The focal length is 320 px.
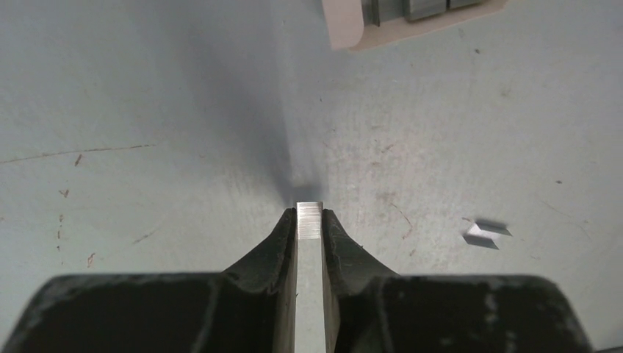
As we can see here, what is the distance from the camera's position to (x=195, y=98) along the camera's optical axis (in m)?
0.117

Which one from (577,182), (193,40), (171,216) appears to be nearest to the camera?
(193,40)

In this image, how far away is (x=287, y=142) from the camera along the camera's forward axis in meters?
0.134

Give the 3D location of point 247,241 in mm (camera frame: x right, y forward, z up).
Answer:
(-34, 166, -34)

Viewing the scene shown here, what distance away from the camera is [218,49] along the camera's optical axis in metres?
0.108

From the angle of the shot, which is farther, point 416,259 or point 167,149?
point 416,259

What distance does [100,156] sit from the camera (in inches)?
4.91

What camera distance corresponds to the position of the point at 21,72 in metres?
0.103

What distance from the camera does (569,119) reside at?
0.491 feet

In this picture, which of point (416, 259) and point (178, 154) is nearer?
point (178, 154)

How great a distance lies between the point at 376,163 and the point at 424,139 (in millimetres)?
24

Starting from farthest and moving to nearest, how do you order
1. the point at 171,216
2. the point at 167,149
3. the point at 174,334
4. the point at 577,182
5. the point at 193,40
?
the point at 577,182
the point at 171,216
the point at 167,149
the point at 193,40
the point at 174,334

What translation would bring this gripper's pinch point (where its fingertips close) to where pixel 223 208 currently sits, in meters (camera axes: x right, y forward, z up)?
(-0.041, 0.001, 0.003)

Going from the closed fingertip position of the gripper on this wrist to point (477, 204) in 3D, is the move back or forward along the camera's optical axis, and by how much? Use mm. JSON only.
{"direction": "forward", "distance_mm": 27}

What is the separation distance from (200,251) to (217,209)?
1.21 inches

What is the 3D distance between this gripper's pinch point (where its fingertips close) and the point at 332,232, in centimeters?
4.1

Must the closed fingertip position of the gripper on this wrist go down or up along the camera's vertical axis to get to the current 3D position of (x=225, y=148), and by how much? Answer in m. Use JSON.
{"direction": "up", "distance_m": 0.030}

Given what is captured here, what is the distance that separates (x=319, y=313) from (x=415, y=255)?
78mm

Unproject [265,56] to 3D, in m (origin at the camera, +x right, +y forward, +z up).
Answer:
(-0.017, 0.112, 0.043)

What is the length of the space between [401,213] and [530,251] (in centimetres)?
11.2

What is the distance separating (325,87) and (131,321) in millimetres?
106

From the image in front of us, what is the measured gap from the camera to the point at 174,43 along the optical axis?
0.105 meters

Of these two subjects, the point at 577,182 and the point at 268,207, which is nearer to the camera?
the point at 268,207

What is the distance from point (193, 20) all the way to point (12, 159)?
0.091 metres

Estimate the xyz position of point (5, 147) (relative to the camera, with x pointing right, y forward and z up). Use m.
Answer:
(-0.115, 0.117, 0.011)

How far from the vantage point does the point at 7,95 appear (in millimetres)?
107

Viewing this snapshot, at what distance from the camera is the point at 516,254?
0.695 ft
